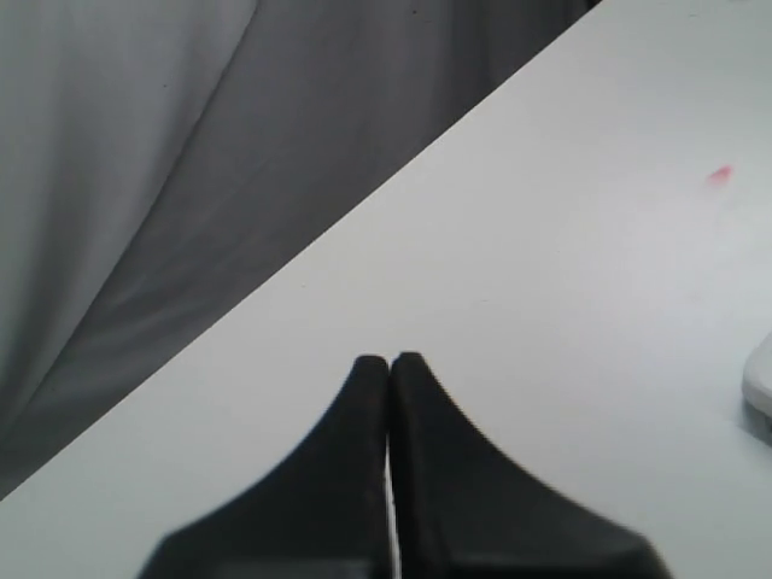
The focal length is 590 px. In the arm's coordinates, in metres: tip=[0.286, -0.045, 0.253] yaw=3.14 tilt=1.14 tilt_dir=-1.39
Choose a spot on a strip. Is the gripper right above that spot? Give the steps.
Strip: at (760, 373)
Going straight down, the gripper lands: below the picture
Gap right in the picture ≈ 0.132 m
Gap up in the picture ≈ 0.129 m
Picture right, in the arm's axes = (cos(yaw), sin(yaw)) = (cos(3.14), sin(3.14)) = (-1.000, 0.002)
Picture up, in the arm's axes = (-sin(yaw), cos(yaw)) = (-0.002, -1.000)
Move = gap right * picture right + gap up * picture up = 0.132 * (-1.000, 0.002) + 0.129 * (-0.002, -1.000) = (-0.132, -0.129) m
Target = tip + move = (0.286, -0.045) + (-0.132, -0.129) = (0.154, -0.174) m
Length of the move = sqrt((-0.132)^2 + (-0.129)^2) = 0.185 m
Lined up (within 0.02 m)? 0.185 >= 0.02, so no
